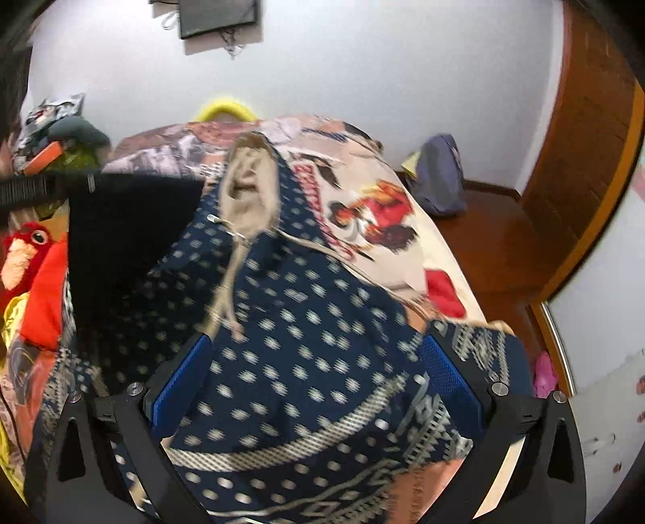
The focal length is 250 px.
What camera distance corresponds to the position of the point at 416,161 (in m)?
1.22

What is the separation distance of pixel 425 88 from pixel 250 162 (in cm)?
120.7

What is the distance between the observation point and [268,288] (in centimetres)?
26.1

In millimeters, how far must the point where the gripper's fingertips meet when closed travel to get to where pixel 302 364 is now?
109

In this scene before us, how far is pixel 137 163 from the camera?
0.43m

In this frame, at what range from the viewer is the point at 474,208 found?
1.31m

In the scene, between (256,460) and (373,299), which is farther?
(373,299)

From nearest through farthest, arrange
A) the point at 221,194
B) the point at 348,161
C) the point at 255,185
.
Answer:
the point at 221,194 → the point at 255,185 → the point at 348,161

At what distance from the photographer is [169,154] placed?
471mm

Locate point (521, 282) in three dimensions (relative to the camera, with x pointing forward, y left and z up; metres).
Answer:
(0.939, -1.044, -0.081)

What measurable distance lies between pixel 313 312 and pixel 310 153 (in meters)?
0.34

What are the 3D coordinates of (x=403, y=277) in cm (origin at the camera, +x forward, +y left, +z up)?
(34.6, -12.9, -1.6)

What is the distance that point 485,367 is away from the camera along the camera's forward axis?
0.20m

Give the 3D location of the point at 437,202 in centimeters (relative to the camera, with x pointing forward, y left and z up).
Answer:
(115.2, -63.6, 33.2)

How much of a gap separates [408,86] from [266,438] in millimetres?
1470

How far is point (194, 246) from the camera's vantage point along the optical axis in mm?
289

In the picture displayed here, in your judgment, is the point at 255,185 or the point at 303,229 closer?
the point at 303,229

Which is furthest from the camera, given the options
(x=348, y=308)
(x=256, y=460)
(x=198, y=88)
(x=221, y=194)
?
(x=198, y=88)

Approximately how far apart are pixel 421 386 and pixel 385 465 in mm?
82

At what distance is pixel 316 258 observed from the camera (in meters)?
0.28

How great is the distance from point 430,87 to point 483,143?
542mm

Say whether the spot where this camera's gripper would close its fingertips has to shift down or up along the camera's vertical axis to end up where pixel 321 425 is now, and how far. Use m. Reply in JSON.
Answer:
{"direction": "down", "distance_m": 0.102}

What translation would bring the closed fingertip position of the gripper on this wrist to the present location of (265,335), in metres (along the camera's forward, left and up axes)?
(0.106, 0.050, -0.032)

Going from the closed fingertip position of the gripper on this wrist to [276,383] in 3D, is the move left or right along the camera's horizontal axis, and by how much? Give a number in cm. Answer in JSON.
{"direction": "left", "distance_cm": 3.6}

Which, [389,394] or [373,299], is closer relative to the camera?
[389,394]

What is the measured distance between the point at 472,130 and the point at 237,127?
1.41 meters

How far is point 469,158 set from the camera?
1.29 m
